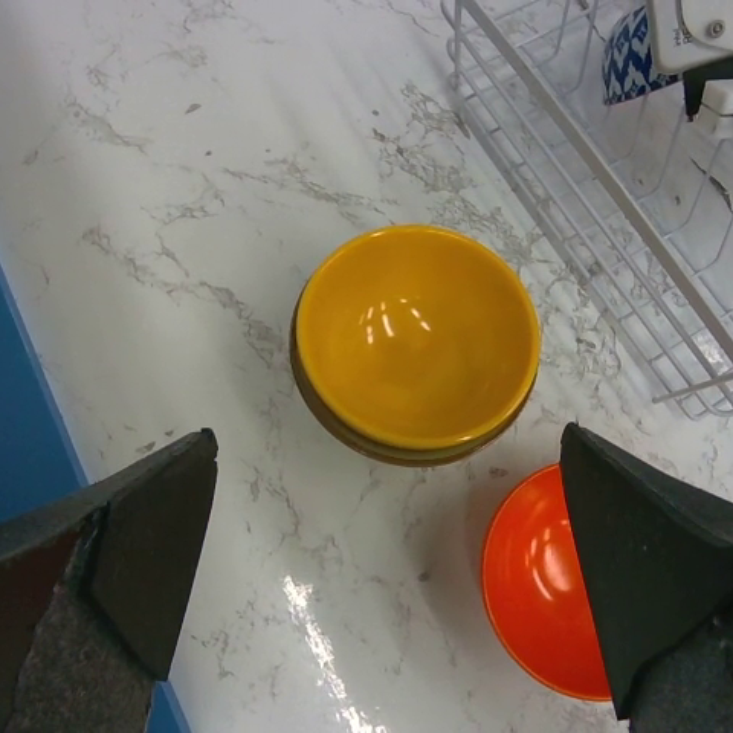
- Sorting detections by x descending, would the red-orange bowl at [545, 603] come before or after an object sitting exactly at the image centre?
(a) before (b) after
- a
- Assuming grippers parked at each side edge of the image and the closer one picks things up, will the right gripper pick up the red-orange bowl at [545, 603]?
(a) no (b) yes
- b
